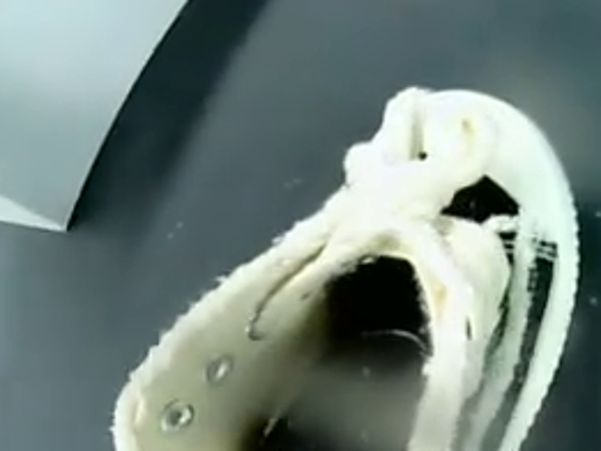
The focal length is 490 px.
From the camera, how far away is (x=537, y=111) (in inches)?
8.51

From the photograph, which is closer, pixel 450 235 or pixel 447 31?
pixel 450 235

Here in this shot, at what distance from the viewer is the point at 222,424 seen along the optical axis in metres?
0.137

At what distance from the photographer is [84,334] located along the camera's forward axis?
270 millimetres

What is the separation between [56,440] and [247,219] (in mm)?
178

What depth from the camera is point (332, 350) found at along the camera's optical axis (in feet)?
0.504

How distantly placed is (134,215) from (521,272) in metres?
0.227

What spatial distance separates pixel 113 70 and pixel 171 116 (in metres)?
0.067

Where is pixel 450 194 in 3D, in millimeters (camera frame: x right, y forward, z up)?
(43, 137, 10)

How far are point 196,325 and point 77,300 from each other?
0.634 ft

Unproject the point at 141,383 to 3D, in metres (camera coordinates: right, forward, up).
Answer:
(-0.045, 0.122, -0.039)

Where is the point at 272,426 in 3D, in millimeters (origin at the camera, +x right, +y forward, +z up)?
(-11, 146, -62)

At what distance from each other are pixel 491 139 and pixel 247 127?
168 mm

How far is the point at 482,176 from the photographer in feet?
0.456

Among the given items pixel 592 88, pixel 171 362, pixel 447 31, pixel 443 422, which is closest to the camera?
pixel 443 422

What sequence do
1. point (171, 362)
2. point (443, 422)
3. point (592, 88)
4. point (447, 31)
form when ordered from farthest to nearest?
point (447, 31) → point (592, 88) → point (171, 362) → point (443, 422)

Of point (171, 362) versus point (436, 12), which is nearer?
point (171, 362)

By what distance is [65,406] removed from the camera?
0.851 feet

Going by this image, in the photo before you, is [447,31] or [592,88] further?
[447,31]

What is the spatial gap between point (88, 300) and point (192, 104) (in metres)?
0.133

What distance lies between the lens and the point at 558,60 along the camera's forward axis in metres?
0.224

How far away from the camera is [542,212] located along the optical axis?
14.9cm

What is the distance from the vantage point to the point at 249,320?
0.443ft
